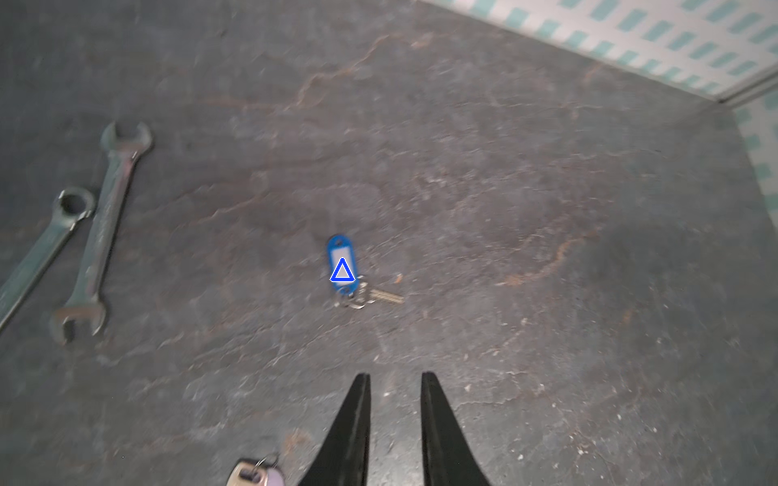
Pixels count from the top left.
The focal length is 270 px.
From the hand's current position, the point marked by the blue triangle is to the left.
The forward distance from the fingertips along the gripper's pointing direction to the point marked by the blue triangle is 13.6 cm.
